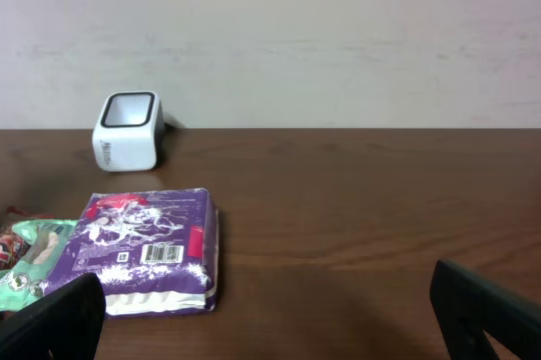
Would moving the purple liner pack rightward in the camera view bring it horizontally closer to the green packet at (x=3, y=290)?
Answer: no
Would you be wrong to say the barcode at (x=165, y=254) is in neither the centre nor the right of the picture?
Answer: no
Should a person facing the camera turn right to look at the barcode?
Answer: yes
Suppose the image is rotated so its left edge becomes the top edge. Would the green packet at (x=3, y=290) be below or above the purple liner pack?
Answer: above
